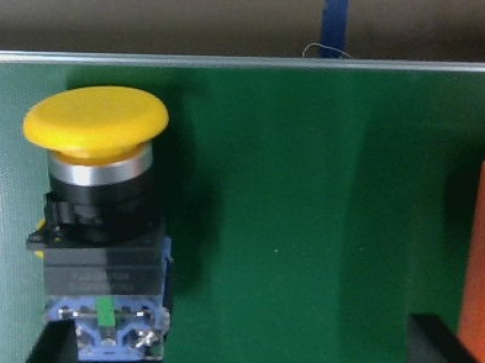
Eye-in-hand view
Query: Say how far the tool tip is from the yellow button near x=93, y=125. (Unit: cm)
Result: 7.0 cm
